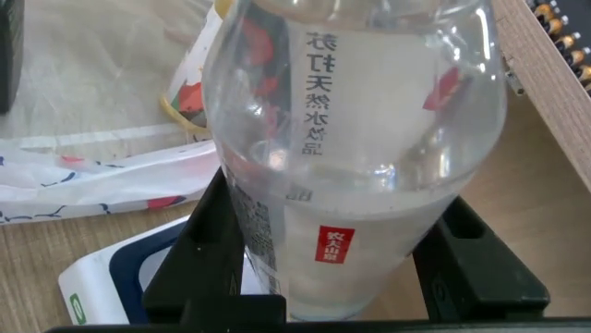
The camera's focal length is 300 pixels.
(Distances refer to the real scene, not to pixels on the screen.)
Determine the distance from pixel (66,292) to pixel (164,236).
around 0.062 metres
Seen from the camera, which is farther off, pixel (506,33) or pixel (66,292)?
pixel (506,33)
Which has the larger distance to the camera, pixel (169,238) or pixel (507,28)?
pixel (507,28)
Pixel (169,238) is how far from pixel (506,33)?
around 0.279 metres
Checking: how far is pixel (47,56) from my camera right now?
around 0.246 metres
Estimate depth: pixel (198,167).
around 0.232 metres
